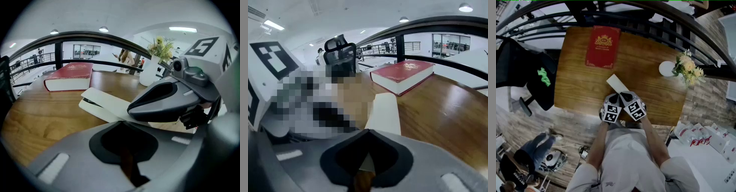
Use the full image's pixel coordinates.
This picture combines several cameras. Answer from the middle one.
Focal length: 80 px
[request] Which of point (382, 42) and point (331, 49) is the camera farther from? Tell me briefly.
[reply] Of point (382, 42) and point (331, 49), the more distant from the viewpoint is point (382, 42).
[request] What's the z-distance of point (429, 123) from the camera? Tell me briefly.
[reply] Point (429, 123) lies at roughly 0.127 metres from the camera.
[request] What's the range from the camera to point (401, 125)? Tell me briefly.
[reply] The range from the camera to point (401, 125) is 0.146 metres.
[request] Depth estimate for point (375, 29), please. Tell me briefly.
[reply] The range from the camera to point (375, 29) is 3.547 metres.
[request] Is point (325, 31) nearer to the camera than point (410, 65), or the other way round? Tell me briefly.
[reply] Of point (410, 65) and point (325, 31), the camera is closer to point (410, 65).
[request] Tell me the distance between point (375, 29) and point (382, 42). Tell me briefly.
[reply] Going straight from point (375, 29) to point (382, 42) covers 0.930 metres.
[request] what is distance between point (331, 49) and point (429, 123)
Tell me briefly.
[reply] The 3D distance between point (331, 49) and point (429, 123) comes to 1.163 metres.
